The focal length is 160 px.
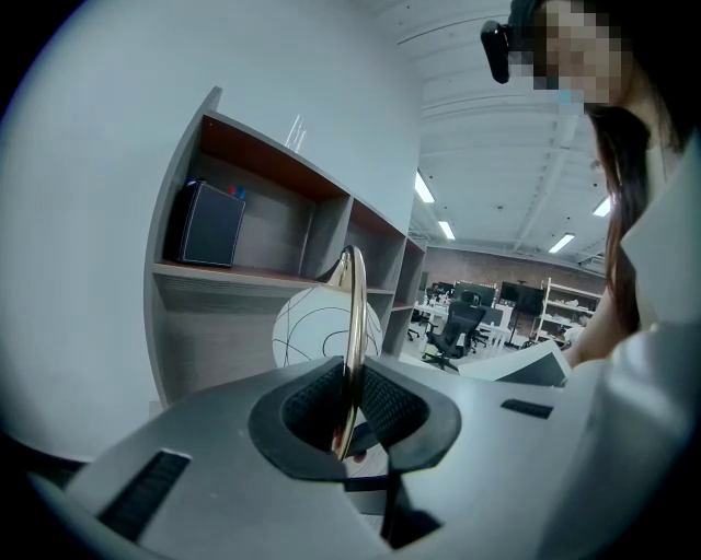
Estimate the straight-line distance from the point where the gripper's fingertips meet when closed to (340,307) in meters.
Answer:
0.053

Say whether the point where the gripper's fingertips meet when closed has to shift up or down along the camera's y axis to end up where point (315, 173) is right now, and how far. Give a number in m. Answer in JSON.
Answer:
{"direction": "up", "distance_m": 0.243}

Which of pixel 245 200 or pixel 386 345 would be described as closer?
pixel 245 200

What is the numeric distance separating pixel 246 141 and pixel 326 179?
0.508 feet

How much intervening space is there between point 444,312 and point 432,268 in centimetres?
259.1

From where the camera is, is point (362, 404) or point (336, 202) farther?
point (336, 202)

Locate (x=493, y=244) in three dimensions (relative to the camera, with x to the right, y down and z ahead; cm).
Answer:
(384.0, -85.7, 356.2)

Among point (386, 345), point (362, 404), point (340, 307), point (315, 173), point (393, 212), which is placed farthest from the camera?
point (386, 345)

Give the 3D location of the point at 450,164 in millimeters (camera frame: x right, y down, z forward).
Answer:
(1429, -1585, 1860)

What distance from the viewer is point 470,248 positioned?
12.820ft

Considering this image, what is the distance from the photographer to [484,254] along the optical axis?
3750mm

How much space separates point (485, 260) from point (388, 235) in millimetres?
4730

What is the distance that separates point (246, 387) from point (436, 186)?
3354 mm

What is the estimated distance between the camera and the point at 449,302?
2.507m

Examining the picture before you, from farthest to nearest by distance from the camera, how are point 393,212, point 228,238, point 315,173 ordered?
1. point 393,212
2. point 315,173
3. point 228,238

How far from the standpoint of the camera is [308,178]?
295mm

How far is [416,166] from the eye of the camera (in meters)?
0.882

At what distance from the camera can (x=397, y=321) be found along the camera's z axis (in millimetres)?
813

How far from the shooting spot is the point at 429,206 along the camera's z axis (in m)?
3.197

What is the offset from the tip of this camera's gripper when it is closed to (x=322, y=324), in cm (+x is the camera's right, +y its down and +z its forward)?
(-3.3, -0.9, 3.9)

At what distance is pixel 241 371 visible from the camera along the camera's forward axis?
0.349m

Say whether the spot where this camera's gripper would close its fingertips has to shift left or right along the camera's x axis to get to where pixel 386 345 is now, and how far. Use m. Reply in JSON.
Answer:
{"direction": "right", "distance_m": 0.188}

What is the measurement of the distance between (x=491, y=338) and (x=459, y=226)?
3.060 meters

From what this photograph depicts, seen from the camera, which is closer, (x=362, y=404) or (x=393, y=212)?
(x=362, y=404)

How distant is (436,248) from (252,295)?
513.0 centimetres

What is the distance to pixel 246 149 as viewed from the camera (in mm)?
206

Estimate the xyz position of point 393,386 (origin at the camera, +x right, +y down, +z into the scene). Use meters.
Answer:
(0.021, 0.053, 0.070)
